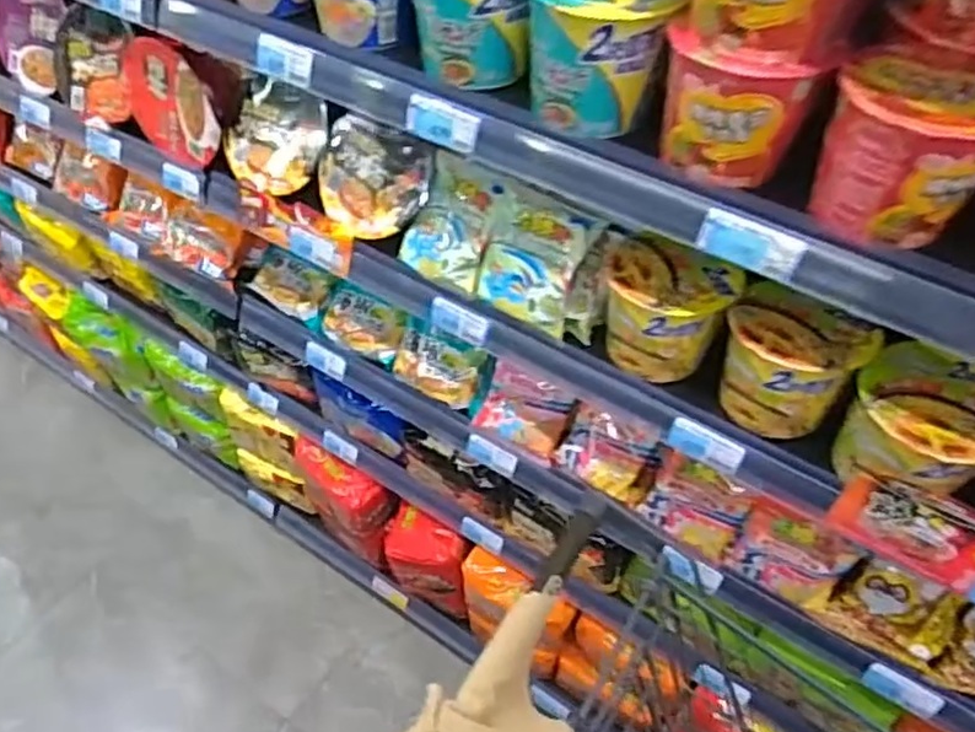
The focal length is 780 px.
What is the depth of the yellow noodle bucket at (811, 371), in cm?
79.3
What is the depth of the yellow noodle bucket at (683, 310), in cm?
85.0
